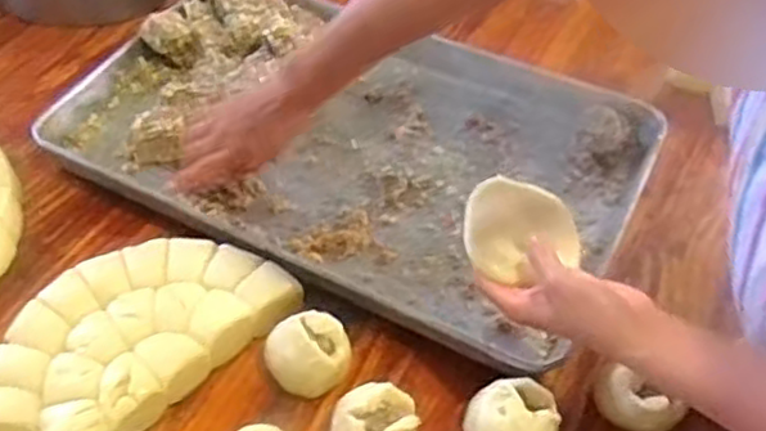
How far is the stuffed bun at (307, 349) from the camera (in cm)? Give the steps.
Edges: (311, 309), (311, 399)
Real size ~ 8.0 cm
Size in the image = 399 - 309 = 90 px
Focal length ~ 830 px
Depth = focal length * real size / size in the image = 830 * 8.0 / 90 = 73.8 cm
